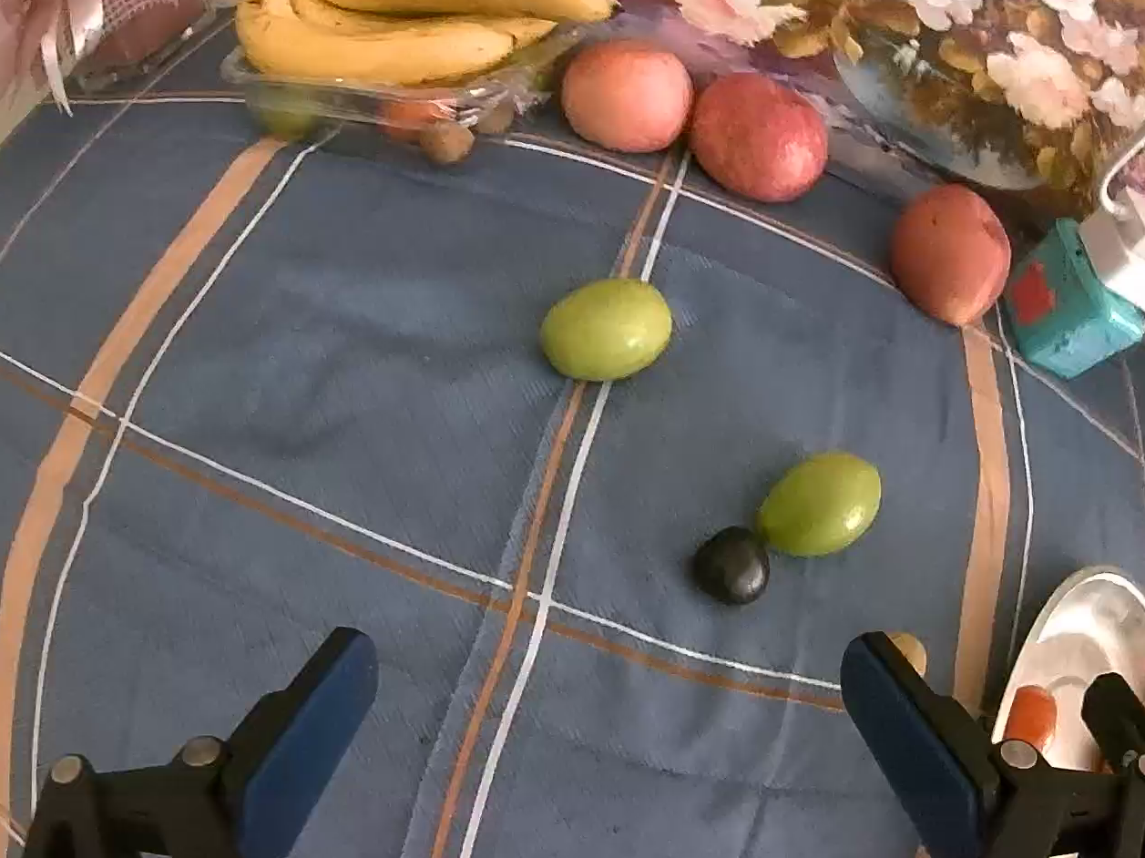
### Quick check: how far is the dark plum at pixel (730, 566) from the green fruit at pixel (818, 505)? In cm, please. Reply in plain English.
The estimated distance from the green fruit to the dark plum is 4.0 cm.

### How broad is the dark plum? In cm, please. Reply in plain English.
The dark plum measures 2.9 cm across.

